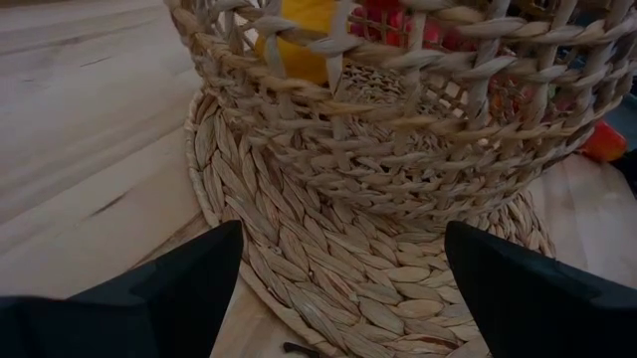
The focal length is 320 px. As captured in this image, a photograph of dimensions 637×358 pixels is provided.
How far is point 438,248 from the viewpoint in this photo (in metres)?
0.24

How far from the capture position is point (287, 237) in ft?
0.67

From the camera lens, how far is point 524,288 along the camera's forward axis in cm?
7.2

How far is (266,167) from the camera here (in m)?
0.23

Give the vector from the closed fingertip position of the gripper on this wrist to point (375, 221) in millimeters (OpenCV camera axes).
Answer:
(31, 10, 129)

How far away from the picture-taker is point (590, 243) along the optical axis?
15.53 inches

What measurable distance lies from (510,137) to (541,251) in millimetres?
222

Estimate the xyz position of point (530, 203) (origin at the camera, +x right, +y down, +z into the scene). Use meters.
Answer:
(0.236, 0.024, 0.360)

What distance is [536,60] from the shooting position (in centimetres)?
11.2

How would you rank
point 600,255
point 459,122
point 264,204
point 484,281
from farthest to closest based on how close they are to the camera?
point 600,255 → point 264,204 → point 459,122 → point 484,281

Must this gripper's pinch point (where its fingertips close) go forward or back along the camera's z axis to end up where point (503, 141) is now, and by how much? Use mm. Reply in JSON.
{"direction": "forward", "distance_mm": 40}

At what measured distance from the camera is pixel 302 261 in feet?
0.65

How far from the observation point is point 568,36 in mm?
105

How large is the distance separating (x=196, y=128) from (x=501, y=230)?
0.28m

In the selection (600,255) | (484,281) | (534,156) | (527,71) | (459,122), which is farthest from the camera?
(600,255)

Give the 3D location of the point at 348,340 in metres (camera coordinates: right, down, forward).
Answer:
(0.015, 0.086, 0.174)

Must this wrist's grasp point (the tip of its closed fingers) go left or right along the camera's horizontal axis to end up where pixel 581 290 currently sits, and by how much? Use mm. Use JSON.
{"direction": "right", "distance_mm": 40}

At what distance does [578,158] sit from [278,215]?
614 mm

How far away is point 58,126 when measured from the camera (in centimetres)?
19.8

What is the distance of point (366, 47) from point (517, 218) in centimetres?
29.0

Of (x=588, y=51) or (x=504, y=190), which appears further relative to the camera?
(x=504, y=190)

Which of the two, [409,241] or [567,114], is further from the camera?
[409,241]

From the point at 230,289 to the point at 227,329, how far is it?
8.4 cm

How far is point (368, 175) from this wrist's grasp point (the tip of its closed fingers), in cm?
7.5

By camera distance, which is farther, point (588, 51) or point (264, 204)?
point (264, 204)

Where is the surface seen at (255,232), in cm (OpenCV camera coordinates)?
(-4.0, 3.1, 19.8)

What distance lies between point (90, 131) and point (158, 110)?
49 mm
